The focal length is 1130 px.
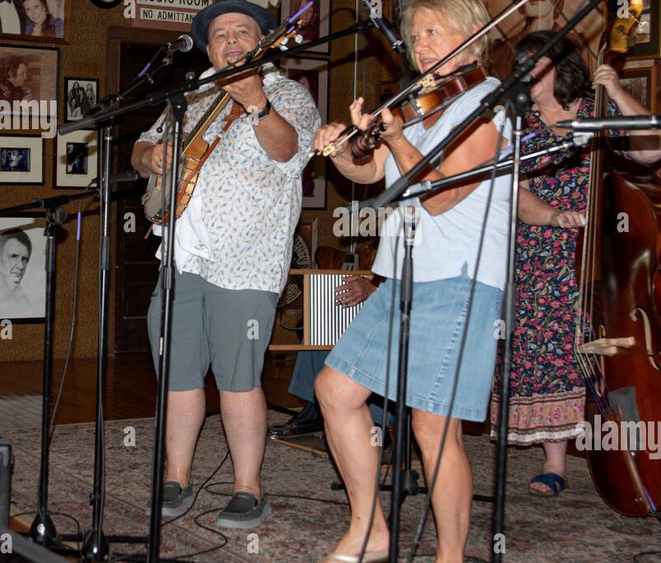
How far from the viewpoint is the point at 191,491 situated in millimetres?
4045

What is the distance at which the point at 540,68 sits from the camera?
13.1ft

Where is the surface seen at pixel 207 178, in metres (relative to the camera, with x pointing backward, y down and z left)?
(-3.74, -0.34, 0.40)

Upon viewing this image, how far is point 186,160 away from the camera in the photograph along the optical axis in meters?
3.72

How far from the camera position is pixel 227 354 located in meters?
3.76

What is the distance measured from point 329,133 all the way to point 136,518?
1913mm

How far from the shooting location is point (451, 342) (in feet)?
9.36

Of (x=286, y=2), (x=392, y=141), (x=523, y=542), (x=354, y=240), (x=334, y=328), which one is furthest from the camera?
(x=286, y=2)

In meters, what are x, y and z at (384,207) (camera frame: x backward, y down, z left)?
(-2.39, -0.16, -0.11)

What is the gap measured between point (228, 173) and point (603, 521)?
5.92 feet

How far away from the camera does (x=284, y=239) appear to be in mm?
3818

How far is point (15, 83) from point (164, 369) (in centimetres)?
582

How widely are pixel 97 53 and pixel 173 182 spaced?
5.83 m

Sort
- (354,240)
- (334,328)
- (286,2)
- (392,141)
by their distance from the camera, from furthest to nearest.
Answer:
(286,2)
(354,240)
(334,328)
(392,141)

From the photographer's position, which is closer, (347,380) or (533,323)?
(347,380)

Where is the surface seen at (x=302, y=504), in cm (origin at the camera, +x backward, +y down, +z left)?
(-418, 82, 10)

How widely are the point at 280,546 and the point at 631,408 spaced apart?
1.21 m

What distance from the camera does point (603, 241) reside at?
379 centimetres

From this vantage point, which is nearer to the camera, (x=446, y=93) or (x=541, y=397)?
(x=446, y=93)

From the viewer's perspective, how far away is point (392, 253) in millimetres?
2995

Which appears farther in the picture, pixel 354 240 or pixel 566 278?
pixel 354 240

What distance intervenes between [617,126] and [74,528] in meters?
2.55

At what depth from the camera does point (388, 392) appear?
2.92 m
